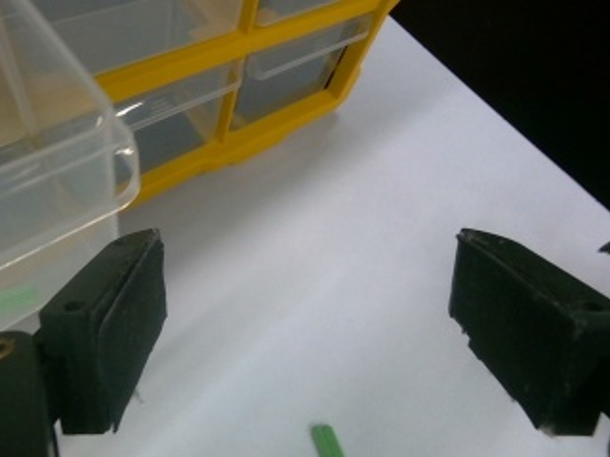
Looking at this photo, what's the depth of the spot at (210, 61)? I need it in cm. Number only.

21.8

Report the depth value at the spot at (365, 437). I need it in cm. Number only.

26.9

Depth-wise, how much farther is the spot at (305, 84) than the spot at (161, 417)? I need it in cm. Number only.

10.7

